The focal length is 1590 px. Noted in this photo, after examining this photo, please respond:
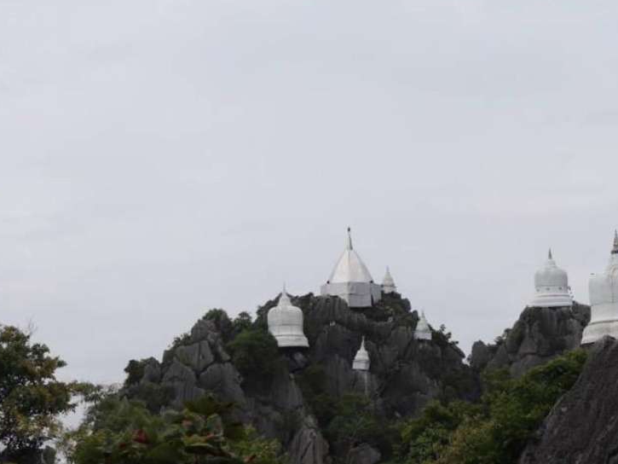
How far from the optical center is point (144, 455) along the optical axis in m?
12.8

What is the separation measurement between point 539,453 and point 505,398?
6.61 metres

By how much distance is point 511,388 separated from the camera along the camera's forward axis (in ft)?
97.0

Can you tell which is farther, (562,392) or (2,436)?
(2,436)

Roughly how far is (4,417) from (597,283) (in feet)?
80.9

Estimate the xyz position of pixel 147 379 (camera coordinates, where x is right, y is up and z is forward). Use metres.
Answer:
(-7.36, -6.72, 73.01)

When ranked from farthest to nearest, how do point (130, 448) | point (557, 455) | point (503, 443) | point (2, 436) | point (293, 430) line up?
point (293, 430) > point (2, 436) > point (503, 443) > point (557, 455) > point (130, 448)

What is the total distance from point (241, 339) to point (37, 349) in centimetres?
4082

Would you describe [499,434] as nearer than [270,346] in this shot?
Yes

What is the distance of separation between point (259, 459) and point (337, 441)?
6042cm

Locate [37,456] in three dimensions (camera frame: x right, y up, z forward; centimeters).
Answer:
(-588, -486, 3459)

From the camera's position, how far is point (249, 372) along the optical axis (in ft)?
256

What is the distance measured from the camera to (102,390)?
1501 inches

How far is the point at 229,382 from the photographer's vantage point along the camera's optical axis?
244 feet

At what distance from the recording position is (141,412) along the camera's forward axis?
13.8m

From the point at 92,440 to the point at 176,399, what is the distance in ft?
191

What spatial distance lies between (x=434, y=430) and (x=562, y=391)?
8.85 metres

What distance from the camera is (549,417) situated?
76.6 ft

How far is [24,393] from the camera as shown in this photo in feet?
116

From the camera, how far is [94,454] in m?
12.9

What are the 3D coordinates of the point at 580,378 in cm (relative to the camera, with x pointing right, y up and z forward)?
(383, -206, 2235)

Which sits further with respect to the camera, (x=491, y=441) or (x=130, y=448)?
(x=491, y=441)

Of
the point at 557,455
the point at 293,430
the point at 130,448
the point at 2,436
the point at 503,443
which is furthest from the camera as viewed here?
the point at 293,430
